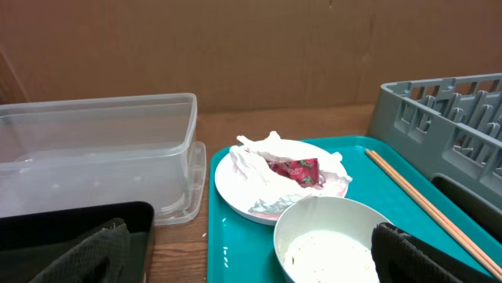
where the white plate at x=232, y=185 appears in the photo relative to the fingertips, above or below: Above.
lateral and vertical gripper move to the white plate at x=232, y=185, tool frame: 2.8 cm left / 13.8 cm down.
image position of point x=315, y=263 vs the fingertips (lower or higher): Lower.
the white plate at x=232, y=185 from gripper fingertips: 26.2 cm.
